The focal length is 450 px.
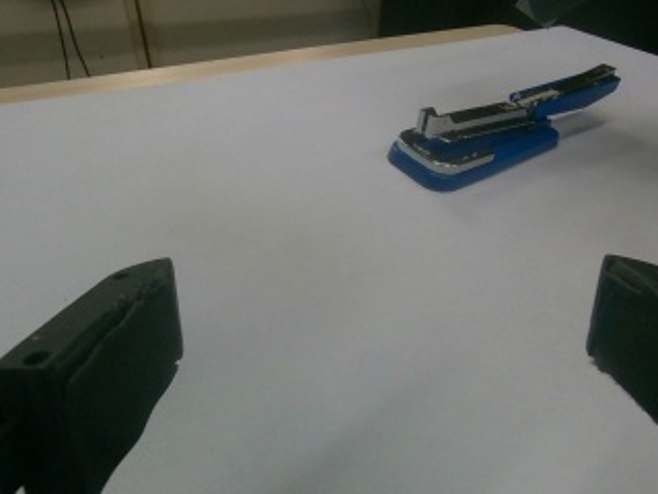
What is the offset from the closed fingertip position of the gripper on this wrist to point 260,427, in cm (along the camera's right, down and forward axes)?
(-3.7, 5.7, 4.4)

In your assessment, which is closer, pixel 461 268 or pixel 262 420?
pixel 262 420

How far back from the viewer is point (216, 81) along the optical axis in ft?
1.281

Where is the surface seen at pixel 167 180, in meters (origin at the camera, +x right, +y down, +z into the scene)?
(-0.097, -0.040, 0.270)

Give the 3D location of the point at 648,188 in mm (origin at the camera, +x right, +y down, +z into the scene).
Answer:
(217, -40, 296)

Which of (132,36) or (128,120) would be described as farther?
(132,36)

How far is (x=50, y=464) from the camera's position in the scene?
6.1 cm

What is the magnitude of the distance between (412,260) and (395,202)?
5.1cm

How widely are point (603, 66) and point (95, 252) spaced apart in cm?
40.0

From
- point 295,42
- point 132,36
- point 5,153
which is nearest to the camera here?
point 5,153

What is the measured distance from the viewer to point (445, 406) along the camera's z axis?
16.6cm

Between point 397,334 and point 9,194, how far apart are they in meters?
0.227

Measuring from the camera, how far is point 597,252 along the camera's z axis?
0.240 meters

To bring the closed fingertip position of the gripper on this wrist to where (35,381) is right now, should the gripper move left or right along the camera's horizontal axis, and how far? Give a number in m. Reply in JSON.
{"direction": "left", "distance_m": 0.051}

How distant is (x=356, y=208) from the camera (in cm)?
25.8

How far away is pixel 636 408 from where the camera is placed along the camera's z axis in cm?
16.9

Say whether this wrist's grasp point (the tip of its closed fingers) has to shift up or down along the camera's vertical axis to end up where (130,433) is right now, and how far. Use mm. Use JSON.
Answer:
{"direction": "down", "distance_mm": 24}

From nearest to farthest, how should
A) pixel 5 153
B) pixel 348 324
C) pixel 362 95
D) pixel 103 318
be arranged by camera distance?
pixel 103 318
pixel 348 324
pixel 5 153
pixel 362 95

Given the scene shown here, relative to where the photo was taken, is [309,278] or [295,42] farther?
[295,42]

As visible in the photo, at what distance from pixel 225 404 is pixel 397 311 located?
0.083m

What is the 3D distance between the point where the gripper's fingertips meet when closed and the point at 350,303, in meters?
0.092

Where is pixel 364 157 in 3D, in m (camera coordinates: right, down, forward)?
(0.025, -0.061, 0.304)

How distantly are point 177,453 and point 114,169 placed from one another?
19.0cm

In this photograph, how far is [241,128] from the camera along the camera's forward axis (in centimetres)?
32.5

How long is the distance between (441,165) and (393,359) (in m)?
0.138

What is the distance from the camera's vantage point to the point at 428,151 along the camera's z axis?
28.0cm

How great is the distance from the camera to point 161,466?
14.4cm
